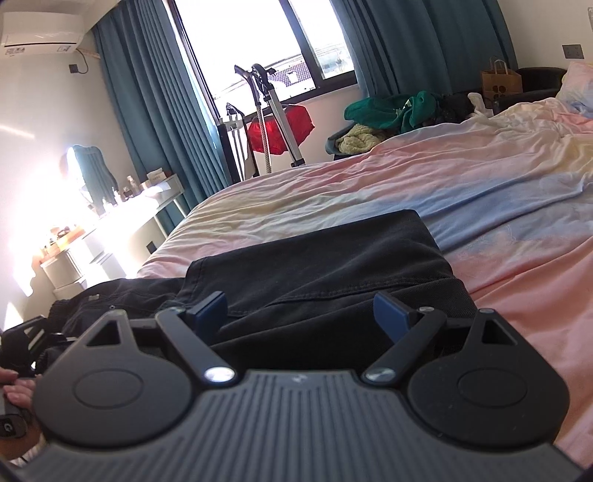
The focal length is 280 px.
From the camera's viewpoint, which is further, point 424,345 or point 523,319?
point 523,319

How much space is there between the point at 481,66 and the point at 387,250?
2096 mm

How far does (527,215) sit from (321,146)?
1.776 m

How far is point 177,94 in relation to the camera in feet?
5.847

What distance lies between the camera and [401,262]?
0.788ft

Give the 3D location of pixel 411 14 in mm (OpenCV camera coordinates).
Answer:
(756, -1483, 1347)

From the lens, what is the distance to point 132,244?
1881mm

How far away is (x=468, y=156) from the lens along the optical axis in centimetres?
54.7

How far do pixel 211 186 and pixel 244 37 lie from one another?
4.150 feet

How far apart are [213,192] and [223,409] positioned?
2202mm

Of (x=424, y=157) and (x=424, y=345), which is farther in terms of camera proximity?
(x=424, y=157)

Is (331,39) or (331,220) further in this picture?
(331,39)

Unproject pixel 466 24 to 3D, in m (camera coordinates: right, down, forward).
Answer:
(1.196, -1.490, 1.302)

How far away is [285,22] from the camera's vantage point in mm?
1676

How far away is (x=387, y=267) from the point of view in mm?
239

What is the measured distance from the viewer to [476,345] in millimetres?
60

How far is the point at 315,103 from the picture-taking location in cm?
187.8

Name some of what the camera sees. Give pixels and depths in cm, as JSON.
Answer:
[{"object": "pastel sheet", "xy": [482, 178], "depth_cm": 44.0}, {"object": "tripod", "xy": [283, 124], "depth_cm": 132.4}]
